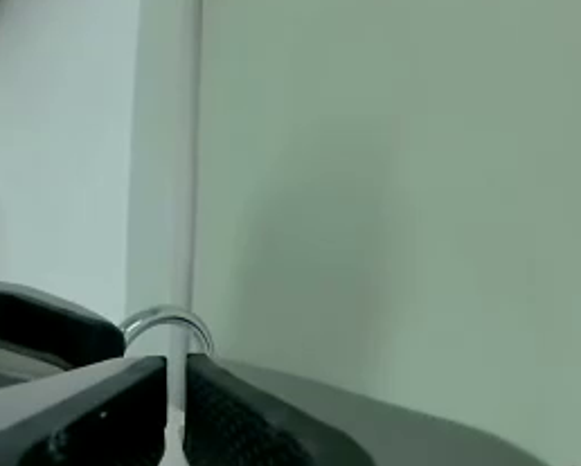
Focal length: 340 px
<question>How far apart are the spot at 152,131 and the spot at 435,307 in real space, point to point (millimetres)? Roughly is fine.</question>
<answer>Approximately 574mm.</answer>
<question>Distance from the spot at 124,73 to the spot at 260,23 (millimetres)? Roughly is fine.</question>
<answer>Just about 300mm.</answer>
<question>does the spot at 124,73 sit closer to the lens than the spot at 485,280 does
Answer yes or no.</question>
<answer>no</answer>
